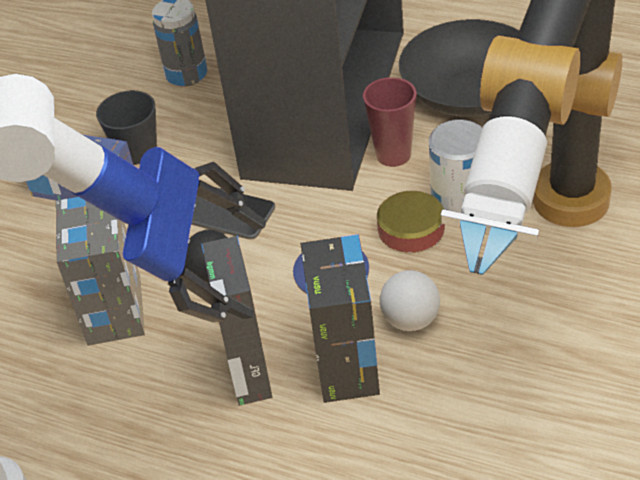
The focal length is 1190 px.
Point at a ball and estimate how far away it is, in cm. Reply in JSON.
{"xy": [409, 300], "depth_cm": 135.4}
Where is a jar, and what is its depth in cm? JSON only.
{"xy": [179, 42], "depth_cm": 170.4}
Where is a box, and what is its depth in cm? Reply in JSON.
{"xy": [98, 272], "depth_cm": 134.9}
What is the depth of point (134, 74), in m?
1.800
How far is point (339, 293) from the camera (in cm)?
123.4
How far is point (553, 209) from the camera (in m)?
1.480
